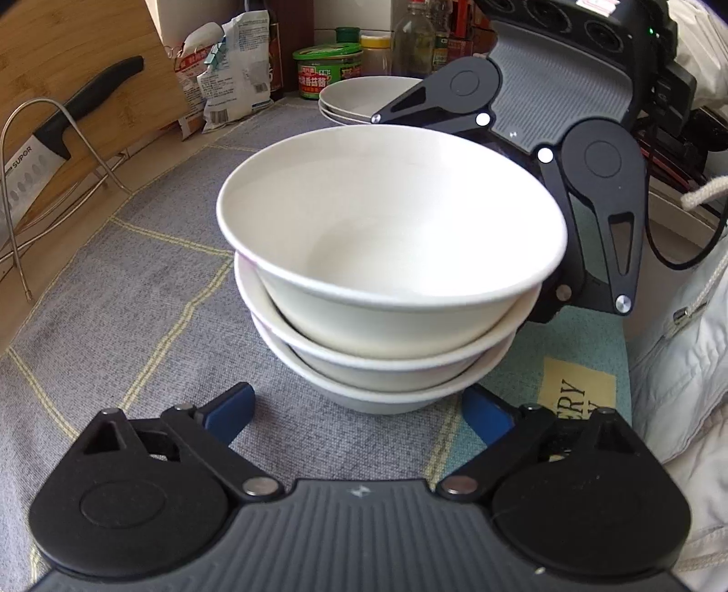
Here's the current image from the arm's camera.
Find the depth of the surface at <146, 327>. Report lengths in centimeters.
17.5
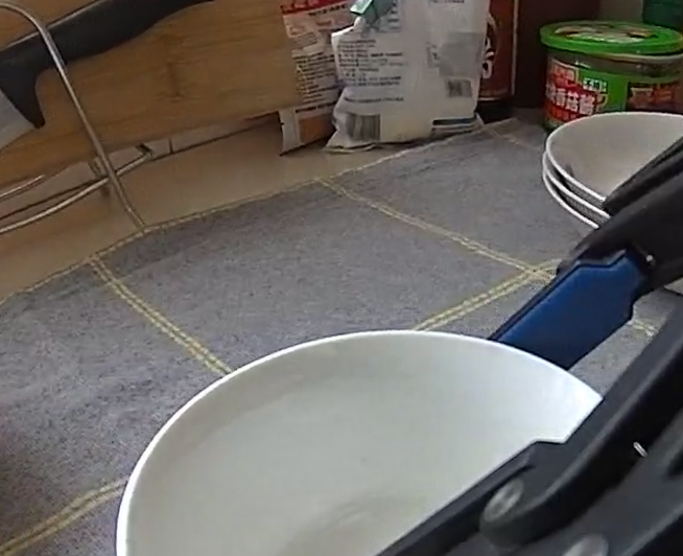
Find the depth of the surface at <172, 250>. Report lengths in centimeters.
39.9
